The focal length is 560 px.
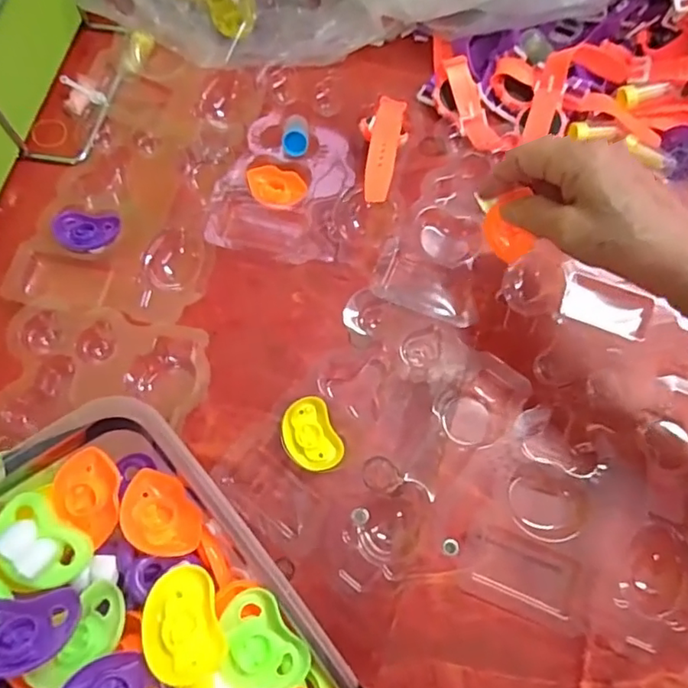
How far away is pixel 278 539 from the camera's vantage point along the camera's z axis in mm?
344

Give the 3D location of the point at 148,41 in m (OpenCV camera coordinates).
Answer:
(-0.167, -0.259, 0.482)

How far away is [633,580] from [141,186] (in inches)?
16.91

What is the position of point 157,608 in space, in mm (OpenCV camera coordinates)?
(-79, 112, 239)

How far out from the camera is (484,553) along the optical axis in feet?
1.130

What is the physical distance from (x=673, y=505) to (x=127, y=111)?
1.605 feet

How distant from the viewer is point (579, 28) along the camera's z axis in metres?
0.477

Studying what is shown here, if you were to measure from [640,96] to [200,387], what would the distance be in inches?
16.13

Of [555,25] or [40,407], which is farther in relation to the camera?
[555,25]

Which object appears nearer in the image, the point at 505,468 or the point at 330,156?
the point at 505,468

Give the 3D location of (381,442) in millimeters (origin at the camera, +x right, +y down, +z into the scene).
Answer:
(24, 65, 371)

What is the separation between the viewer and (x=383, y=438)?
1.219 ft

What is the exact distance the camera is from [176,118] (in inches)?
17.74

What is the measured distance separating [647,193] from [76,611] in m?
0.333

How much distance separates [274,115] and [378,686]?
40.2cm

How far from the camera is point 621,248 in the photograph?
0.929 feet

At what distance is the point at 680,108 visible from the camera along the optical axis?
0.455 m

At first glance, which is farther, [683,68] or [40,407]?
[683,68]

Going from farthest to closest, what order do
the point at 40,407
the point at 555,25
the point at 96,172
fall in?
1. the point at 555,25
2. the point at 96,172
3. the point at 40,407

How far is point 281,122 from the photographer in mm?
444

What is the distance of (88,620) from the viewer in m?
0.238

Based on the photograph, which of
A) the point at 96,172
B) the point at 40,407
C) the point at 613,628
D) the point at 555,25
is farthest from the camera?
the point at 555,25

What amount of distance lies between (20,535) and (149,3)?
0.430 m
